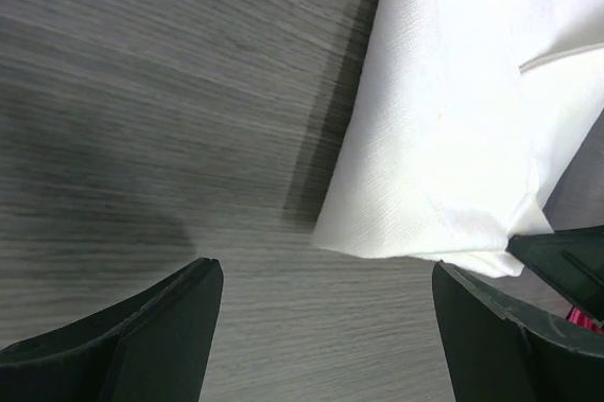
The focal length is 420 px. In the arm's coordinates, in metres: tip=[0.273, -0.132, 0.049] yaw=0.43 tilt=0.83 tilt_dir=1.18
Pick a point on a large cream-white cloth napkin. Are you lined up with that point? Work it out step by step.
Large cream-white cloth napkin: at (496, 60)
Spot straight below the gripper: (270, 238)
Offset right in the picture ≈ 0.134 m
Offset up in the picture ≈ 0.073 m
Picture right, in the arm's axes = (cos(yaw), sin(yaw)) = (cos(0.43), sin(0.43)) = (0.909, 0.417)
Picture up, in the arm's axes = (-sin(yaw), cos(yaw)) = (-0.417, 0.909)
Move = offset right × picture right + offset up × picture up = 0.134 × (0.909, 0.417) + 0.073 × (-0.417, 0.909) = (0.091, 0.122) m
Goal = tip + move = (0.273, -0.132) + (0.091, 0.122) = (0.364, -0.010) m
Length of the move = √(0.091² + 0.122²) = 0.152 m
Lined up (within 0.02 m)? 0.152 ≥ 0.02, so no
